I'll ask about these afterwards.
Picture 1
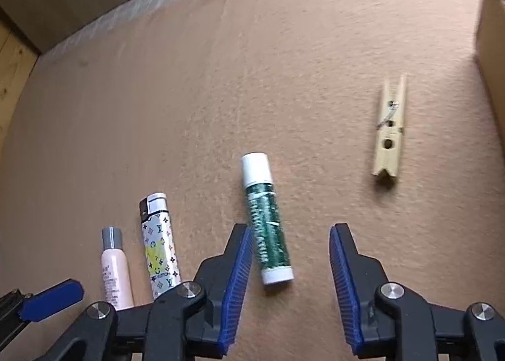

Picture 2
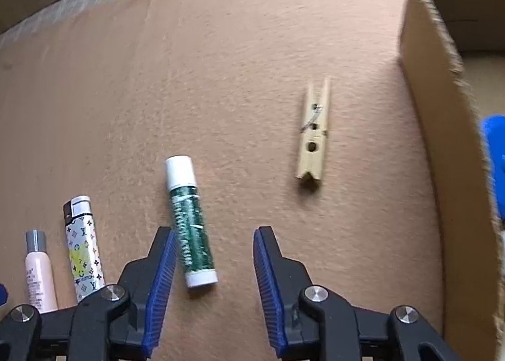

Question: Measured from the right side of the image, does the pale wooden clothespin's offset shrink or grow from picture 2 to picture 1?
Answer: Shrink.

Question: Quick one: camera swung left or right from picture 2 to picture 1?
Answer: Left.

